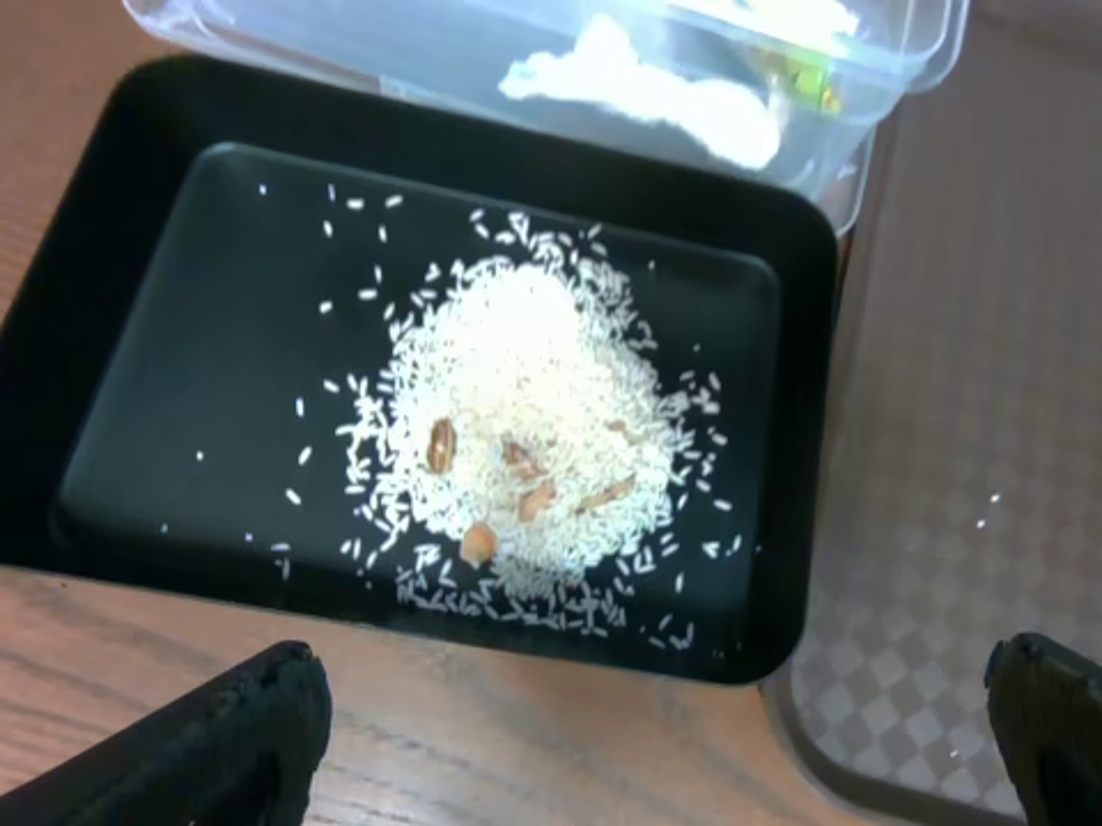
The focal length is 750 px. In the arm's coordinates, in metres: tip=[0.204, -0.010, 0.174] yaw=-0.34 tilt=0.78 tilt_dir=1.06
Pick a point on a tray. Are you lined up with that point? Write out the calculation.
Tray: pixel (143, 365)
Where the gripper would land if lowered vertically: (562, 661)
Gap right in the picture ≈ -0.160 m
Gap up in the picture ≈ 0.102 m
Picture right, in the arm's axes = (cos(yaw), sin(yaw)) = (cos(-0.34), sin(-0.34)) = (0.943, -0.333)
Picture up, in the arm's axes = (-sin(yaw), cos(yaw)) = (0.333, 0.943)
Move = gap right × picture right + gap up × picture up = -0.160 × (0.943, -0.333) + 0.102 × (0.333, 0.943) = (-0.117, 0.149) m
Goal = tip + move = (0.204, -0.010) + (-0.117, 0.149) = (0.087, 0.139) m
Length of the move = √((-0.117)² + 0.149²) = 0.189 m
Lined up (within 0.02 m)? 0.189 ≥ 0.02, so no
